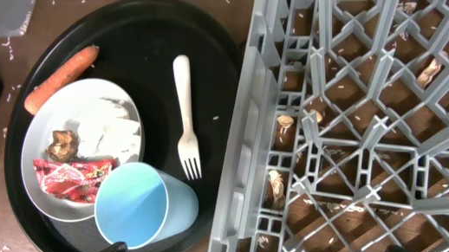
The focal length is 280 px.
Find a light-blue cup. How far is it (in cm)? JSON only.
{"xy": [146, 203], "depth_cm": 31.4}
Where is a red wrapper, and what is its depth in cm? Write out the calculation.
Position in the image: (70, 181)
Opposite edges: (75, 162), (75, 201)
Size in pixels = 201 - 162 = 39 px
Actual size ≈ 5.1 cm
Distance from the camera = focal length · actual size / size in pixels = 280 · 5.1 / 39 = 36.6 cm
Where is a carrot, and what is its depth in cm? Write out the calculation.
Position in the image: (67, 74)
Opposite edges: (26, 109), (97, 47)
Size in pixels = √((97 - 26)² + (109 - 47)²) = 94 px
Actual size ≈ 13.0 cm
Distance from the camera = focal length · actual size / size in pixels = 280 · 13.0 / 94 = 38.7 cm
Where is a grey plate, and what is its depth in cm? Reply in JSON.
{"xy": [65, 104], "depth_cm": 38.8}
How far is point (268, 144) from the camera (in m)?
0.294
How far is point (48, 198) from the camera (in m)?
0.364
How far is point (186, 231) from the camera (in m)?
0.319
